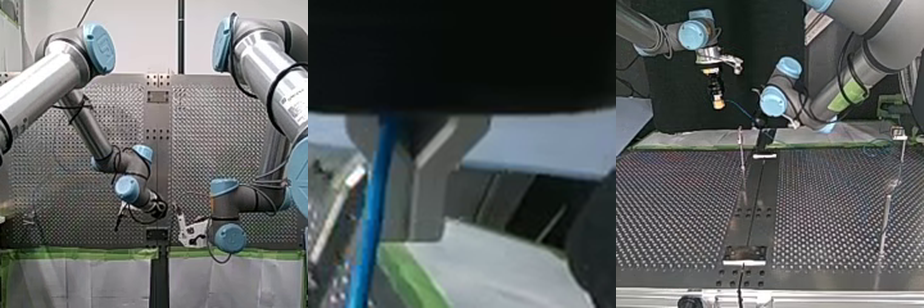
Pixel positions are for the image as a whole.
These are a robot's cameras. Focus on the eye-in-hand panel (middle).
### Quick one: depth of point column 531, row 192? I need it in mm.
1503

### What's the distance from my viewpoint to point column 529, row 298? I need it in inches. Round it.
30

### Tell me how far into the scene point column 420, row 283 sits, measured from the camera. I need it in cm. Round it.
64

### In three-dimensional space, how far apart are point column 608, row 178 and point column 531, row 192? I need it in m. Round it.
0.55

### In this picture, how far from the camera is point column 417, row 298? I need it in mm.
611

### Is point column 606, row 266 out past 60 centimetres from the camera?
Yes.

